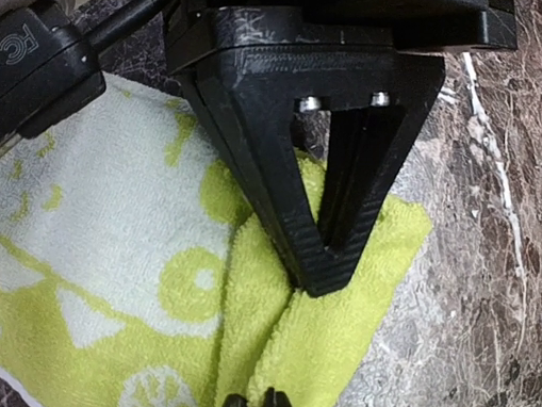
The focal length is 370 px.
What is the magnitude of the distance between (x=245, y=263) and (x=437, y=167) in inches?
3.93

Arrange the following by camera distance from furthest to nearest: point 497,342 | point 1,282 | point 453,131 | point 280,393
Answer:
1. point 453,131
2. point 497,342
3. point 1,282
4. point 280,393

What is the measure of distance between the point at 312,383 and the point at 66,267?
0.093 m

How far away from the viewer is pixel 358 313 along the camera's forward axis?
0.117 m

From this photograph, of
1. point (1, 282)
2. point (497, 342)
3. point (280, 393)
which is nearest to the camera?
point (280, 393)

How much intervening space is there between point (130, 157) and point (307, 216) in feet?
0.228

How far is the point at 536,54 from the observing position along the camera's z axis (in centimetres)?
19.2

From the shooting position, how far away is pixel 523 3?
0.208m

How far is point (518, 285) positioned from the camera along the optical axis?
0.479 feet

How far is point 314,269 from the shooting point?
0.108 meters

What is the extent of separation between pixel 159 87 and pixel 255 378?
12.2 cm

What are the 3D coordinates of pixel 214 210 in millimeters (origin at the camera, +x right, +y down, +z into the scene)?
(-19, 2, 124)

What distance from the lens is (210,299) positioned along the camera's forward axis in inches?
4.55

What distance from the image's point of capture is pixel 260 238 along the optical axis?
11.8cm

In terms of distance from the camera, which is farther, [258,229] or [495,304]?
[495,304]

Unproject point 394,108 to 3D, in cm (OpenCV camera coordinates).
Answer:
(3.5, -2.7, 9.6)

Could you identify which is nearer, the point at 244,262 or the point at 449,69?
the point at 244,262

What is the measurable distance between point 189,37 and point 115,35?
1.8 cm

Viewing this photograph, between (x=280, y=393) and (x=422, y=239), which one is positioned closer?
(x=280, y=393)

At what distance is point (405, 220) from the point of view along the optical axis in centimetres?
12.6

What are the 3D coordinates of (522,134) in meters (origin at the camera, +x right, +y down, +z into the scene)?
(0.141, -0.039, 0.169)

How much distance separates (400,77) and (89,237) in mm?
111

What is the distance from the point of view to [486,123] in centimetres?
16.7
